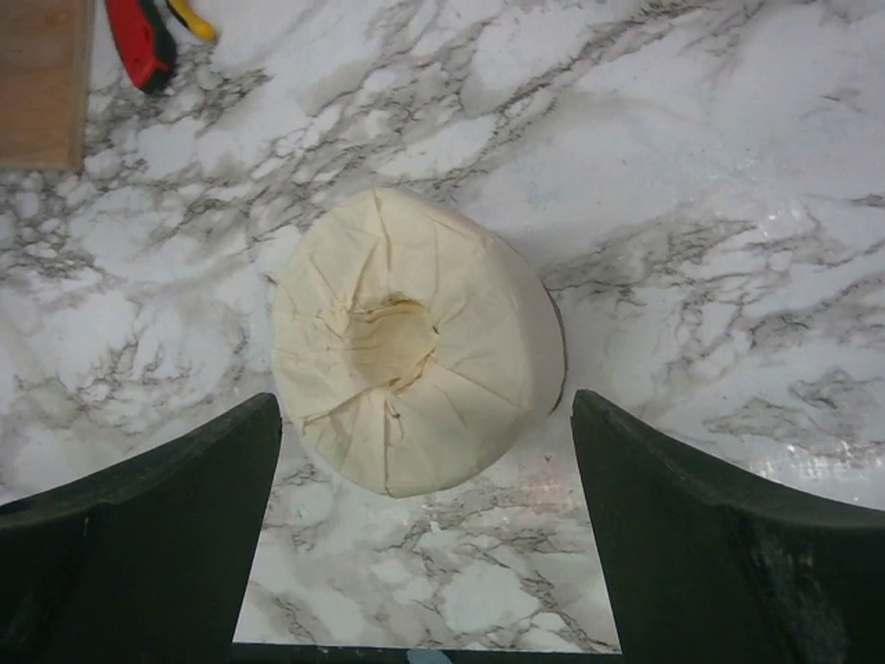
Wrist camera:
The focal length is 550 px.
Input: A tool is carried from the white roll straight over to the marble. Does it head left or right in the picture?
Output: Right.
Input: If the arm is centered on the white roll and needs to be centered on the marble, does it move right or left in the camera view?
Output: Right.
